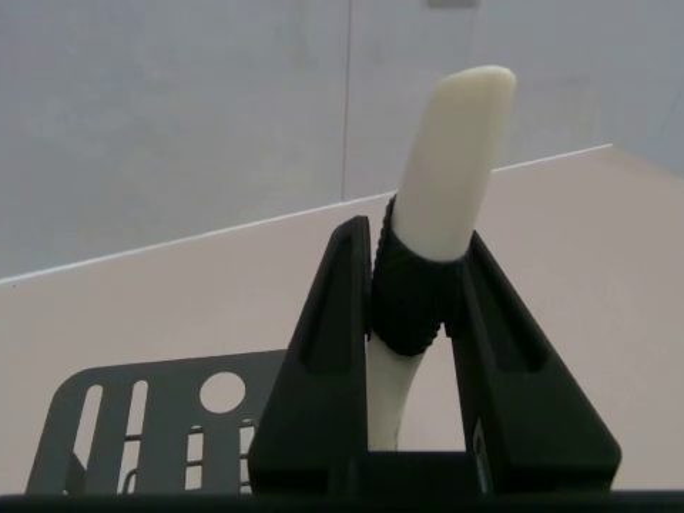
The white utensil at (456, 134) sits 84 millimeters from the camera.
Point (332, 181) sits 666 millimeters from the camera.
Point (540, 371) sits 77 millimeters from the camera.
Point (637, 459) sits 391 millimeters from the camera.
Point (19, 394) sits 430 millimeters from the camera.
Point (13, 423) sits 406 millimeters from the camera.
